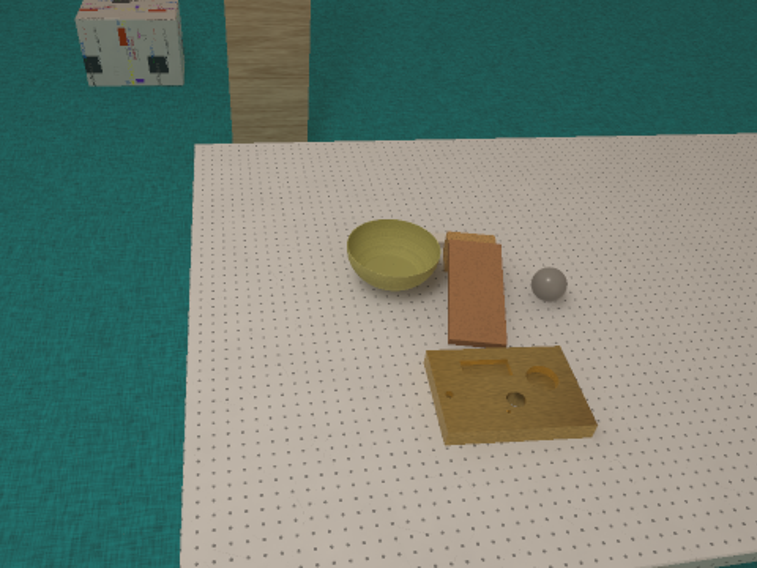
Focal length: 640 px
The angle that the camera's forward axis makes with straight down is 49 degrees.
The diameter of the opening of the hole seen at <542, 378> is 0.045 m.
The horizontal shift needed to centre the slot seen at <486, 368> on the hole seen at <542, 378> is 0.078 m.
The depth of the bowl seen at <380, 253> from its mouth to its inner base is 0.055 m.
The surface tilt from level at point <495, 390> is 0 degrees.
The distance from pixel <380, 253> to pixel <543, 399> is 0.381 m.
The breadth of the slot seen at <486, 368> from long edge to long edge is 0.031 m.
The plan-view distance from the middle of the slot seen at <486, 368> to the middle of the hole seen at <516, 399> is 0.063 m.
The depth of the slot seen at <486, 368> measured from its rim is 0.010 m.
